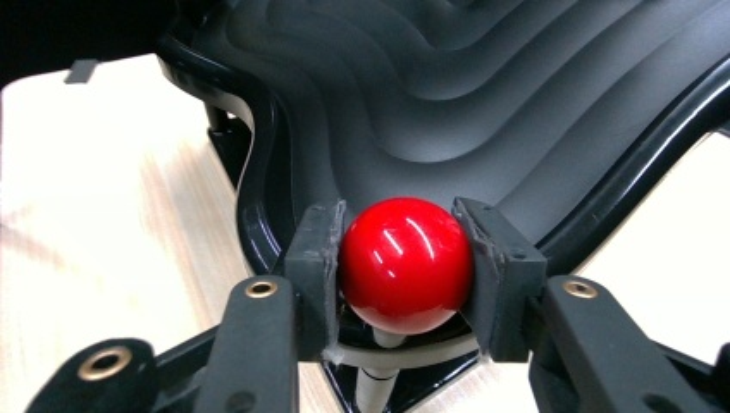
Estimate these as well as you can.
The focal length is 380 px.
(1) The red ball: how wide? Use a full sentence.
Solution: The true width of the red ball is 29 mm.
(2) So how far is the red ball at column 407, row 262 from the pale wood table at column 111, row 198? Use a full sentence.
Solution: Going straight from the red ball to the pale wood table covers 279 mm.
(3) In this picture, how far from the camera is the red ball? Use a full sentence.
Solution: The depth of the red ball is 81 mm.
